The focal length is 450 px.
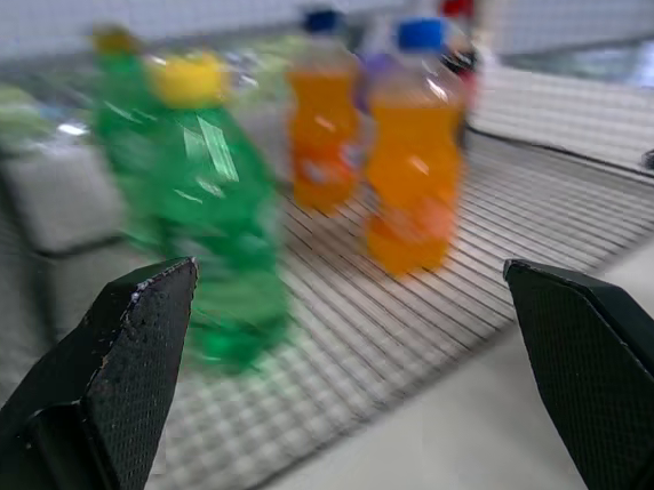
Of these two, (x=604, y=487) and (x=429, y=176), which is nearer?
(x=604, y=487)

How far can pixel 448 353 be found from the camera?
0.246 metres

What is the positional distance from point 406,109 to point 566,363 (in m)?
0.197

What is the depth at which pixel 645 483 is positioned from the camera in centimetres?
6.2

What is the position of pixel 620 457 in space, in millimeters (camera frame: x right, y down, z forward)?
(42, 31, 66)

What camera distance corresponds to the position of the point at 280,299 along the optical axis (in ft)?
0.763

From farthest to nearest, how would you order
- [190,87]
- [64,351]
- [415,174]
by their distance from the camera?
1. [415,174]
2. [190,87]
3. [64,351]

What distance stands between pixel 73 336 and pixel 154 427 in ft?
0.073

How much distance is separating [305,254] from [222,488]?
182 mm

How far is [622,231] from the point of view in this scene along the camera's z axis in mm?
335

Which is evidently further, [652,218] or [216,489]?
[652,218]

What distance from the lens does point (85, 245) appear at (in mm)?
348

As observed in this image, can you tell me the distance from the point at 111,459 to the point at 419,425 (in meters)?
0.173

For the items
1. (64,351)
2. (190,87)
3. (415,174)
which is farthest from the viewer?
(415,174)

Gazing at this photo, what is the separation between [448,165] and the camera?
10.64 inches

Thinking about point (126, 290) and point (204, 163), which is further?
point (204, 163)

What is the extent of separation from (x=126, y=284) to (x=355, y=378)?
0.591 feet

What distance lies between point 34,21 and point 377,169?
2.046 ft

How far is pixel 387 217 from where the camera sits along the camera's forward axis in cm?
27.5

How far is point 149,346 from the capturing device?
0.075m

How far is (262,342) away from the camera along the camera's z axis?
235 millimetres

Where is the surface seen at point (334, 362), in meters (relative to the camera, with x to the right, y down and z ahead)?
(0.004, 0.064, 0.246)

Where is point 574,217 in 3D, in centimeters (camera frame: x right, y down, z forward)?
(19.2, -2.2, 35.4)
